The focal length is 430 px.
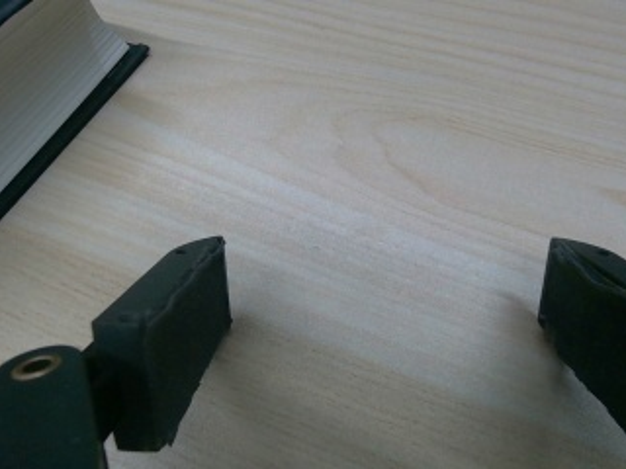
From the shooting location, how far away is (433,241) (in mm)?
112

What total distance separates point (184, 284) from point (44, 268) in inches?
2.60

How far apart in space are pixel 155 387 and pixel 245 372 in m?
0.04

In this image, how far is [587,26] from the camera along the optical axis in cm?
15.1

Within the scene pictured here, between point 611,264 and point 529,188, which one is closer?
point 611,264

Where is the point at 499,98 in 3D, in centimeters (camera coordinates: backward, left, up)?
(-13.6, -6.2, 4.5)

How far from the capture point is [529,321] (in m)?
0.10

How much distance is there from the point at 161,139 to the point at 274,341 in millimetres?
75

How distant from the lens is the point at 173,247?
117 mm

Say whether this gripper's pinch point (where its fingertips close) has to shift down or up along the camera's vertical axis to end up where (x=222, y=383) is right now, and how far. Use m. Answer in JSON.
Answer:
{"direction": "down", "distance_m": 0.028}

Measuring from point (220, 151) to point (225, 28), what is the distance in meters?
0.06

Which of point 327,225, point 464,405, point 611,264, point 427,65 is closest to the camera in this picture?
point 611,264

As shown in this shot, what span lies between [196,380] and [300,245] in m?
0.05

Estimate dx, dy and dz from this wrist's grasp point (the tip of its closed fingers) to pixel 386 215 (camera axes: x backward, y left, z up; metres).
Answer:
(-0.006, -0.002, 0.012)

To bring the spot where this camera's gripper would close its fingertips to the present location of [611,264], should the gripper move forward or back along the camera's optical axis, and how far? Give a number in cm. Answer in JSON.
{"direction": "back", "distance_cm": 4.1}

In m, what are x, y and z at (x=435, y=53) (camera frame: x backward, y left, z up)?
(-0.149, -0.044, 0.065)

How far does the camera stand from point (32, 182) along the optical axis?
0.430 ft

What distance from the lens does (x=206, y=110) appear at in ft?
0.47

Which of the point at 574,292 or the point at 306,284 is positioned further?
the point at 306,284

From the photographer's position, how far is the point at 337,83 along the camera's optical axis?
0.14 m

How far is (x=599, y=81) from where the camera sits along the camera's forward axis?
0.14m

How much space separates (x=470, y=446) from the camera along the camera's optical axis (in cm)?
8.7

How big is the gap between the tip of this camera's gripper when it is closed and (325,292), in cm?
1.7

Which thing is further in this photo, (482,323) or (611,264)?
(482,323)

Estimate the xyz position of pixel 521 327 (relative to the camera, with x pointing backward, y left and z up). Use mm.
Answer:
(-99, -50, -22)

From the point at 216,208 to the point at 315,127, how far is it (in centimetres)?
4.0

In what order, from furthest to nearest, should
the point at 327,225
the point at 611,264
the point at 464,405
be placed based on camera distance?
the point at 327,225 → the point at 464,405 → the point at 611,264
